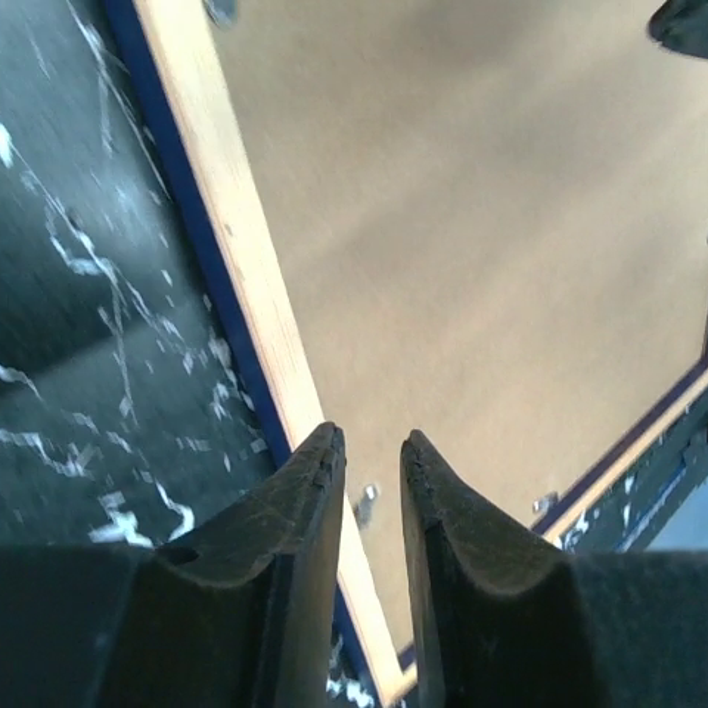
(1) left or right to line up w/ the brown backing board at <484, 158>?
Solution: To center on the brown backing board at <484, 158>, the arm must translate right.
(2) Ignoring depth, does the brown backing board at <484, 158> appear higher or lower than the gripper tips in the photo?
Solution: The brown backing board at <484, 158> is higher in the photo.
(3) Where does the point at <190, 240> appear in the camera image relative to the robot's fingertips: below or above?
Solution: In the camera image, the point at <190, 240> is above the robot's fingertips.
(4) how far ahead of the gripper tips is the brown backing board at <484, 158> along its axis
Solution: The brown backing board at <484, 158> lies ahead of the gripper tips, along the gripper axis, by 121 mm.
